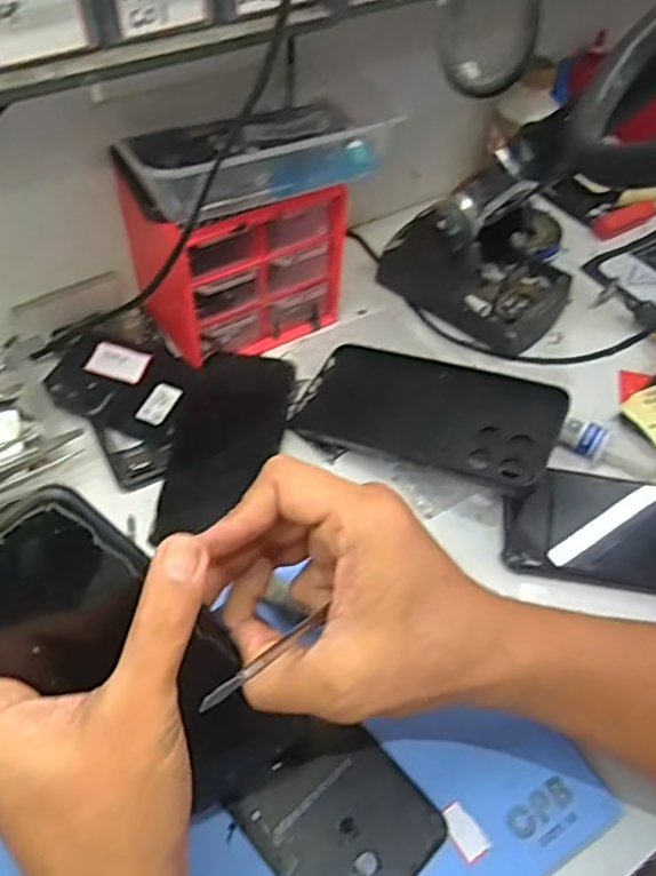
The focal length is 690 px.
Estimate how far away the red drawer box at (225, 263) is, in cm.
49.3
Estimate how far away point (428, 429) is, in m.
0.450
